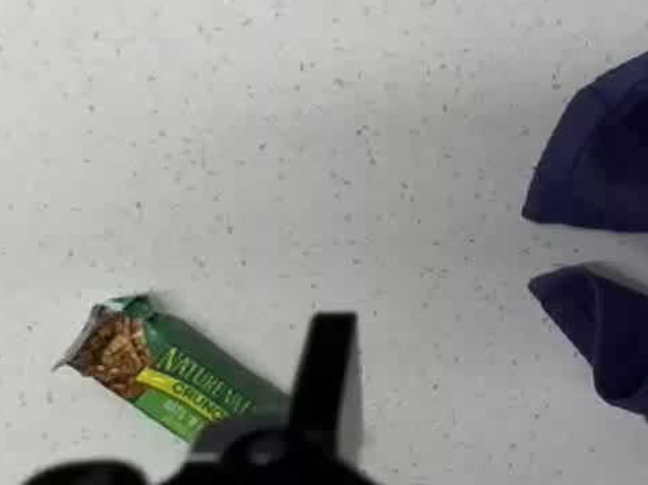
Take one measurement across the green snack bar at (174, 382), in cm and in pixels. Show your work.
Actual size ~ 4.3 cm
Opposite edges: (152, 417), (204, 337)
Size in pixels = sqrt((204 - 152)**2 + (417 - 337)**2) = 95 px
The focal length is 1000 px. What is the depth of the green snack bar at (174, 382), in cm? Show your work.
Distance from the camera = focal length * actual size / size in pixels = 1000 * 4.3 / 95 = 45.3 cm
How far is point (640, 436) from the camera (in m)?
0.486
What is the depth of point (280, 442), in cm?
11.7
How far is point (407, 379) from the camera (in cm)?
47.1
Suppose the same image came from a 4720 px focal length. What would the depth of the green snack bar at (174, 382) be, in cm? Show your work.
Distance from the camera = focal length * actual size / size in pixels = 4720 * 4.3 / 95 = 213.6 cm
